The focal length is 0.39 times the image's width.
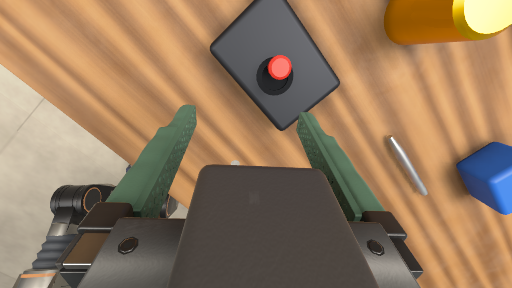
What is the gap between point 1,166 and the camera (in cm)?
113.6

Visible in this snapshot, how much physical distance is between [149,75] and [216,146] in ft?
0.429

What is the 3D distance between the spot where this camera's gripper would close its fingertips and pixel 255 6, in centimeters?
13.6

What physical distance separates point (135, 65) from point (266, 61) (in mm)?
170

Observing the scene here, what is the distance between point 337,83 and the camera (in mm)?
258

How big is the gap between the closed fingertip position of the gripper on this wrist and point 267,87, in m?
0.101

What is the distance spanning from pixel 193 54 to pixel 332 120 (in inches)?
8.48

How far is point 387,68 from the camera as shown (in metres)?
0.288

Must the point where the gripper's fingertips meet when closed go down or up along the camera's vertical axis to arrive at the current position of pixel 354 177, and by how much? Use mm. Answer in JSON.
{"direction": "down", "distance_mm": 37}

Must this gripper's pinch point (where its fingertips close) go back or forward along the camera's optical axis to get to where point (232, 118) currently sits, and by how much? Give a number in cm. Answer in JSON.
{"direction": "forward", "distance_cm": 13.6}

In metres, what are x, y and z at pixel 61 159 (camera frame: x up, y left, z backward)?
(-0.085, 1.063, -1.140)

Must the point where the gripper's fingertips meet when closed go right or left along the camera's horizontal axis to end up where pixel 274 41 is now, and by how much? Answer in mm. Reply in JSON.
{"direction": "right", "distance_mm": 27}

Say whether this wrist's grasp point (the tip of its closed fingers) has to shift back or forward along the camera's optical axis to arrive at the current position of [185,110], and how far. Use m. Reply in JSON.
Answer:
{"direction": "back", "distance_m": 0.019}

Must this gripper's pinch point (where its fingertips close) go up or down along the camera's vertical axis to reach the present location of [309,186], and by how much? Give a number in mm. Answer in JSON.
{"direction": "down", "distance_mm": 30}

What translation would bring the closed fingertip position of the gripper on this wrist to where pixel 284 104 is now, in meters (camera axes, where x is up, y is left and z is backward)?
(0.029, -0.042, -0.096)

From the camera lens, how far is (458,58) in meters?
0.288

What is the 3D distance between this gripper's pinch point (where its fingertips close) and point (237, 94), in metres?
0.133

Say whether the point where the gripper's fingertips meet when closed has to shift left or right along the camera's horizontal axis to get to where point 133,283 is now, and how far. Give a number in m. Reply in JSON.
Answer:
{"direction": "left", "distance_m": 0.021}

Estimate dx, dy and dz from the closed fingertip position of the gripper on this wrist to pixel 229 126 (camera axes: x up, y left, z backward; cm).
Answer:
(0.5, 3.3, -14.0)

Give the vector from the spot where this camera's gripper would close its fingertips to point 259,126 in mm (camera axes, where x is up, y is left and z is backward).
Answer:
(5, -12, -143)
